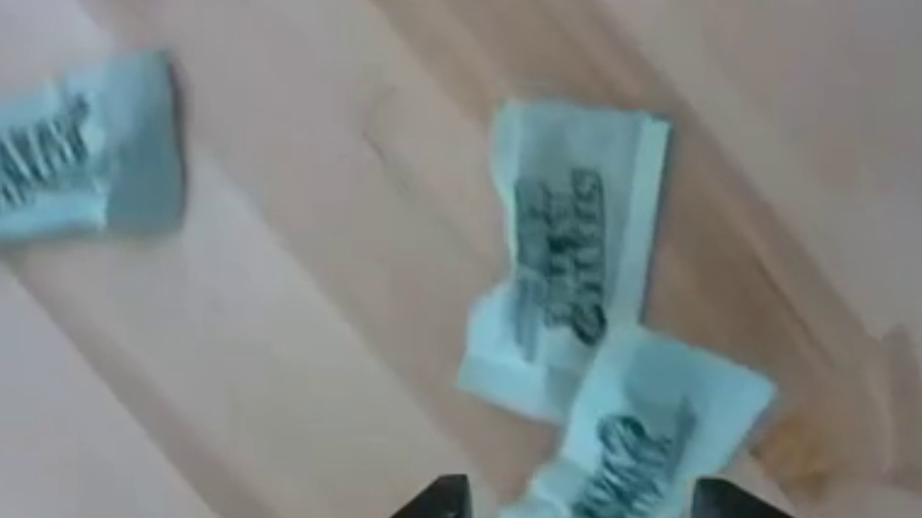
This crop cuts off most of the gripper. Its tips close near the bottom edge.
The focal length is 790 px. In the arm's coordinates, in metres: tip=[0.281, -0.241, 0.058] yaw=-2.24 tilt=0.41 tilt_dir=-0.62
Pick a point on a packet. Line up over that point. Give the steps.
Packet: at (580, 156)
Spot straight below the gripper: (571, 486)
Error right in the image ≈ 0.002 m
Error up in the image ≈ 0.064 m
Image right, in the arm's axes = (cos(yaw), sin(yaw)) = (cos(-2.24), sin(-2.24)) = (-0.620, -0.784)
Image up, in the arm's axes = (-sin(yaw), cos(yaw)) = (0.784, -0.620)
Move = error right × image right + error up × image up = 0.002 × (-0.620, -0.784) + 0.064 × (0.784, -0.620) = (0.049, -0.041) m
New position = tip + move = (0.281, -0.241) + (0.049, -0.041) = (0.330, -0.282) m
Length of the move = √(0.049² + (-0.041)²) = 0.064 m
Lined up before moving (within 0.02 m)? 0.064 ≥ 0.02, so no
